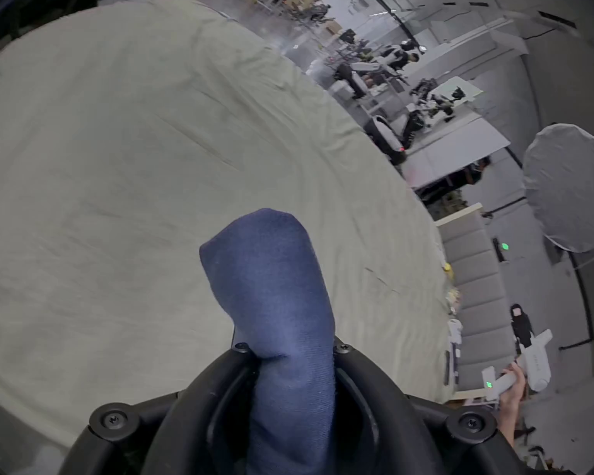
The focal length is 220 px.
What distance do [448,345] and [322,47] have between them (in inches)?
235.14

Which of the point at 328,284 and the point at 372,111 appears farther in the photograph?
the point at 372,111

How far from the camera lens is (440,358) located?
27.71 inches

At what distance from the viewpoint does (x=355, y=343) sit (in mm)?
371

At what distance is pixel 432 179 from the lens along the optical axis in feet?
8.604

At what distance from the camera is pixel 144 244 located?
200 mm

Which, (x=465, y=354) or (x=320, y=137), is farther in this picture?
(x=465, y=354)

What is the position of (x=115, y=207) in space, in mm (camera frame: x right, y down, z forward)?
(-199, -33, 186)

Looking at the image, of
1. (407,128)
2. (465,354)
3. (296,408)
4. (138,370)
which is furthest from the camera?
(407,128)

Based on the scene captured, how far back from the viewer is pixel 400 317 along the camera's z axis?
53.5 centimetres

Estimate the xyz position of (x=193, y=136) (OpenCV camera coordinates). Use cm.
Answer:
(-15.6, -15.5, 29.0)

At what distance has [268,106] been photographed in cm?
46.0

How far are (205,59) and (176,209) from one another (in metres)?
0.406

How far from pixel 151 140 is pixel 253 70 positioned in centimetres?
41.8

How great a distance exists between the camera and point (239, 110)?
383mm

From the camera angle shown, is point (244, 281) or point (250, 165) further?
point (250, 165)

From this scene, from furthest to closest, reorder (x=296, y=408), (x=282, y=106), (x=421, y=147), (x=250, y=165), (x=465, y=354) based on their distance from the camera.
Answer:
1. (x=421, y=147)
2. (x=465, y=354)
3. (x=282, y=106)
4. (x=250, y=165)
5. (x=296, y=408)

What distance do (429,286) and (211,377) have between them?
96.7 centimetres

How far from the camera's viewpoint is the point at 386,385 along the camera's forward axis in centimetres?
6.3

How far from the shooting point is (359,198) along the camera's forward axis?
1.960 feet

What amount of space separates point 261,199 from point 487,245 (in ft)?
4.669

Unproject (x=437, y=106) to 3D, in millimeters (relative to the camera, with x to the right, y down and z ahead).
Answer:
(1739, -1618, 2046)

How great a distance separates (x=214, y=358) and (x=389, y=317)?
1.423 feet
